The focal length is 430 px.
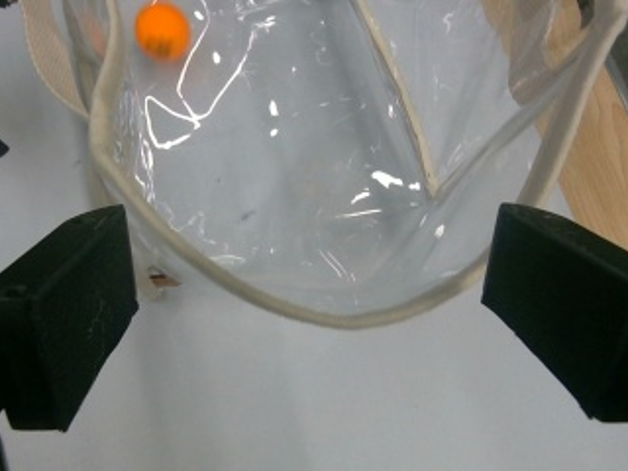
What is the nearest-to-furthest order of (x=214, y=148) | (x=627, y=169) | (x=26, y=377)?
(x=26, y=377), (x=214, y=148), (x=627, y=169)

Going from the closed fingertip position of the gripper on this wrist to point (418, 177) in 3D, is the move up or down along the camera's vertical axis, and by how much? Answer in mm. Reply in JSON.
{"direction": "up", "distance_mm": 52}

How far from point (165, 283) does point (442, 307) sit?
0.202 meters

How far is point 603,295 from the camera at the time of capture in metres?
0.076

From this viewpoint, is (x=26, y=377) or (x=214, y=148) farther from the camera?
(x=214, y=148)

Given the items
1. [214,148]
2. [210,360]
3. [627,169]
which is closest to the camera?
[210,360]

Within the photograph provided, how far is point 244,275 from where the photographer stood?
0.320 metres

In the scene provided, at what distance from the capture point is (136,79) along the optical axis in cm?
33.8

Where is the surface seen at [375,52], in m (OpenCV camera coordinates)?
(0.050, -0.152, 0.358)

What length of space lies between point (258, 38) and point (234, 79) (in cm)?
4.2

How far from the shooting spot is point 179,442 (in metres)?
0.293

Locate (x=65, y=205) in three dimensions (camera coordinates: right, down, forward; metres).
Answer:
(-0.192, -0.024, 0.315)

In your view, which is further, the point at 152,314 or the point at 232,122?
the point at 232,122

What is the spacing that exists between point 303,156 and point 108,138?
230 millimetres

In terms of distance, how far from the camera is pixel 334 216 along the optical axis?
1.092 ft

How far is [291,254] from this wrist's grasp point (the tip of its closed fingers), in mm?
214

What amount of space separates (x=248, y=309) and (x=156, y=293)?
6.8cm

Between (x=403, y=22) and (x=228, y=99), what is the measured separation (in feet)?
0.526

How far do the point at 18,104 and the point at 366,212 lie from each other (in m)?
0.293

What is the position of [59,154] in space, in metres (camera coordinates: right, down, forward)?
(-0.202, -0.065, 0.322)

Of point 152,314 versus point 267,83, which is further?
point 267,83

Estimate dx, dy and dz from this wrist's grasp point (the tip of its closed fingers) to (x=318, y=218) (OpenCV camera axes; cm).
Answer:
(0.3, -1.9, 21.9)

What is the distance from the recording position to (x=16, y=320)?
0.060 meters

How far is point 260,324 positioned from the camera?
0.314 metres

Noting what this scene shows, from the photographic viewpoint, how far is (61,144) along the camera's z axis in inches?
12.73

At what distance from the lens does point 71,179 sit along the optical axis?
1.045ft

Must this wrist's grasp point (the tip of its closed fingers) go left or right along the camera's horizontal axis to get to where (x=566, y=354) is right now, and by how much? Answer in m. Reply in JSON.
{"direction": "right", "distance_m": 0.048}
